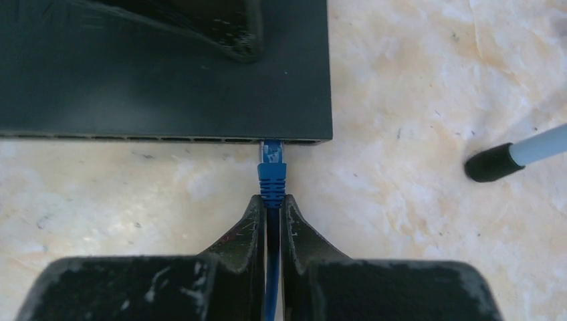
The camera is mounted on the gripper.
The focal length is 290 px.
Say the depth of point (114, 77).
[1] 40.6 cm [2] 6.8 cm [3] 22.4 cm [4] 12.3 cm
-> 4
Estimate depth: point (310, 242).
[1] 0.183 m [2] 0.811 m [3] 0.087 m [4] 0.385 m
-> 3
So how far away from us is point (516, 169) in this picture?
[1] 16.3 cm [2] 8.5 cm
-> 1
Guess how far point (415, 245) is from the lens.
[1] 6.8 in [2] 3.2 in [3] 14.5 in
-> 1
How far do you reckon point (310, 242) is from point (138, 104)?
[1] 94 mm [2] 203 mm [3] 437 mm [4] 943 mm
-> 1
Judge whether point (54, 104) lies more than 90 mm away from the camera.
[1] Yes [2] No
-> 1
